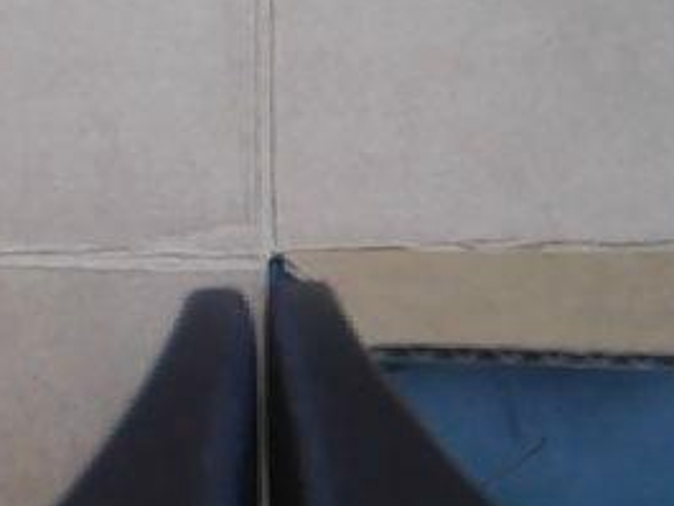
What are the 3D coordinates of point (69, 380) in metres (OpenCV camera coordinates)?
(-0.047, 0.022, 0.225)

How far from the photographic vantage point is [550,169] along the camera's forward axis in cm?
23.7

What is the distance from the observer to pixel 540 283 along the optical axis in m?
0.21

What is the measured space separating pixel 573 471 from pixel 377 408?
0.13 m

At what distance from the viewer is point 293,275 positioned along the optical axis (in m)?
0.22

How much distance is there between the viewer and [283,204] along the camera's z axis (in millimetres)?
231

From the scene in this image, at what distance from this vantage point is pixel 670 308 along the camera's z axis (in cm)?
20.5

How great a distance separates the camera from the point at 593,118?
239 mm

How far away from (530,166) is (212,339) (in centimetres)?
14.1

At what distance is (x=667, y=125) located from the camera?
240 mm

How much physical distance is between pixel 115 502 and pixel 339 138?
15.6 cm

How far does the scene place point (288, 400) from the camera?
0.10m

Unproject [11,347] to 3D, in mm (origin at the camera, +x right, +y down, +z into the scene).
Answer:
(-57, 17, 225)

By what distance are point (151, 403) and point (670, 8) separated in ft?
0.58

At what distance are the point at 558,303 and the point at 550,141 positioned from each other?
4.3cm

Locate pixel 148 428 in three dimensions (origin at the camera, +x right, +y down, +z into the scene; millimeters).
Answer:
(-13, 12, 92)

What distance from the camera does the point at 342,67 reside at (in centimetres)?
23.5

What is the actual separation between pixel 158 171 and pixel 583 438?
86 millimetres
